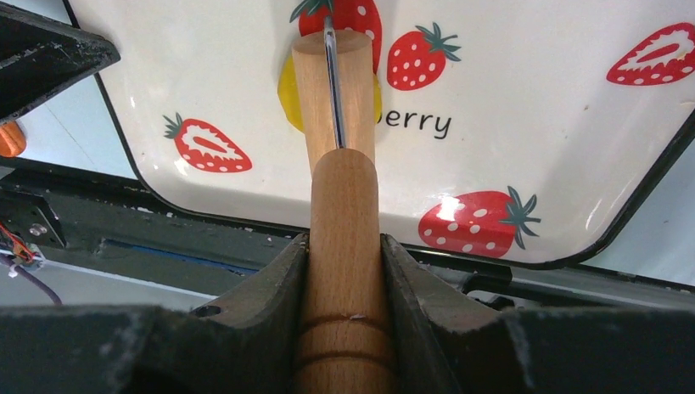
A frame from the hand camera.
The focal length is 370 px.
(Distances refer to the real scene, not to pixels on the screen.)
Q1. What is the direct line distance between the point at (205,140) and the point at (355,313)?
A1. 21.1 cm.

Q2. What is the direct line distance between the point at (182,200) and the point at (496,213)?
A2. 24.8 cm.

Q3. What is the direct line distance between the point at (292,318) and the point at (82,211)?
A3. 35.1 cm.

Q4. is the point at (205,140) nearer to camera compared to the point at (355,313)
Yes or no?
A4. No.

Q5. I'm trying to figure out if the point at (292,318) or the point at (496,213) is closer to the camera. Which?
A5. The point at (292,318).

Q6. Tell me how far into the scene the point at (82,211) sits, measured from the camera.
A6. 35.4 cm.

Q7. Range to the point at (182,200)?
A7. 30.0 cm.

